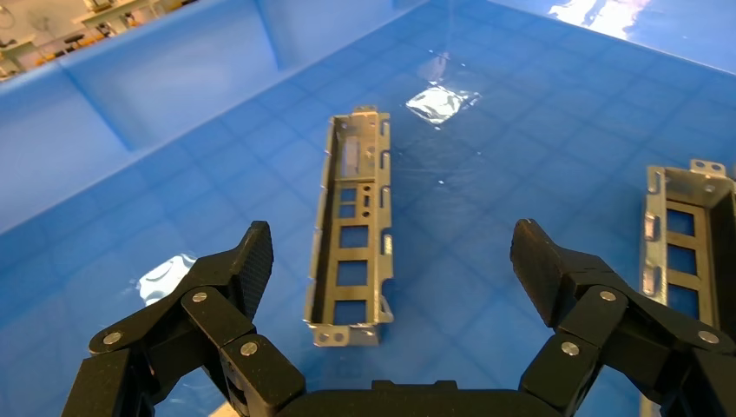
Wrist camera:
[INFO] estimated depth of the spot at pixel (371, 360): 16.2 cm
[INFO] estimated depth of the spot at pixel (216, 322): 9.4 cm
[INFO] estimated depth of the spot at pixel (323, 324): 16.7 cm
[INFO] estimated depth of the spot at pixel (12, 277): 21.0 cm
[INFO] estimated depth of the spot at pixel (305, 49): 29.8 cm
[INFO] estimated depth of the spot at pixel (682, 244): 17.3 cm
